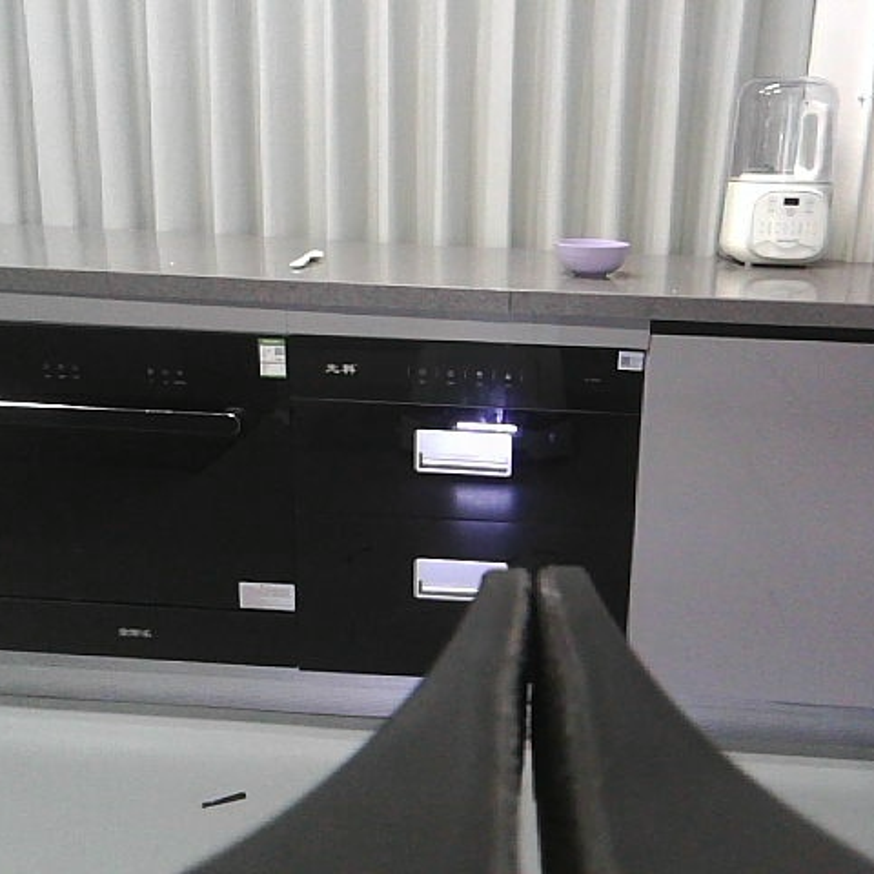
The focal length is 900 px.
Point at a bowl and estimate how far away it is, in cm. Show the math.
Position in the image: (592, 255)
Opposite edges: (559, 257), (623, 257)
Size in pixels = 623 − 559 = 64 px
Actual size ≈ 10.9 cm
Depth = focal length × actual size / size in pixels = 900 × 10.9 / 64 = 153.3 cm
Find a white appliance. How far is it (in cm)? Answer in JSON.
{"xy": [778, 201], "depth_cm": 175.0}
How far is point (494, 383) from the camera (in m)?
1.465
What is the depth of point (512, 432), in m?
1.487
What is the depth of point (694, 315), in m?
1.403
